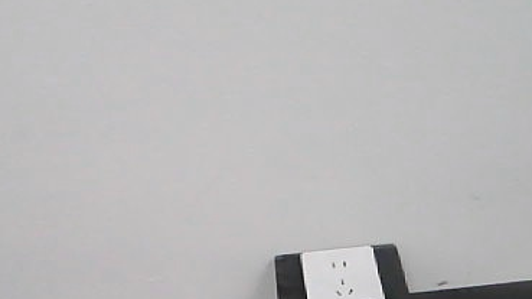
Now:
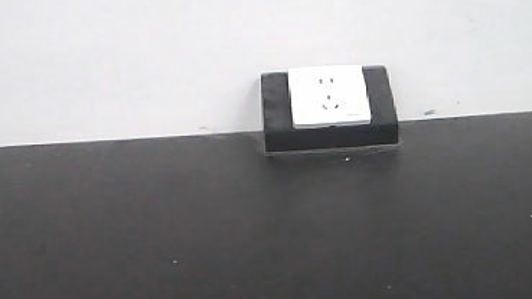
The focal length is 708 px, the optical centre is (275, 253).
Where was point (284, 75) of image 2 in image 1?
[297, 258]
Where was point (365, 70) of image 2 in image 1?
[376, 249]
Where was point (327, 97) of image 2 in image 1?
[341, 282]
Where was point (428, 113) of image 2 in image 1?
[441, 284]
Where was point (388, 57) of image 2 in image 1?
[398, 234]
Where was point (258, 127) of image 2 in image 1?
out of view
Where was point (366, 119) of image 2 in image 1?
out of view
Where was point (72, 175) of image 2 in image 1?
out of view
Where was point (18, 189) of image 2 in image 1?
out of view
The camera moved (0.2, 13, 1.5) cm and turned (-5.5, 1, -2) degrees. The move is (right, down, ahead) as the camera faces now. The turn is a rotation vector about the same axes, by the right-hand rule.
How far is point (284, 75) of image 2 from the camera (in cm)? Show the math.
In image 1: (297, 258)
Lens distortion: small
Corrected for the turn = (297, 258) rotated by (5.5, -1, 2) degrees = (286, 190)
Shift in y = 190 - 75 = 115 px
Pixels from centre = 190 - 253 = -63 px
Depth = (focal length * move down - pixels from centre * move ahead) / shift = (708 * 13 - (-63) * 1.5) / 115 = (9204 - (-94.5)) / 115 = 9298.5 / 115 = 80.9 cm
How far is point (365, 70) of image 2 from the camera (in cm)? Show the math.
In image 1: (376, 249)
Lens distortion: small
Corrected for the turn = (376, 249) rotated by (5.5, -1, 2) degrees = (365, 184)
Shift in y = 184 - 70 = 114 px
Pixels from centre = 184 - 253 = -69 px
Depth = (focal length * move down - pixels from centre * move ahead) / shift = (708 * 13 - (-69) * 1.5) / 114 = (9204 - (-103.5)) / 114 = 9307.5 / 114 = 81.6 cm
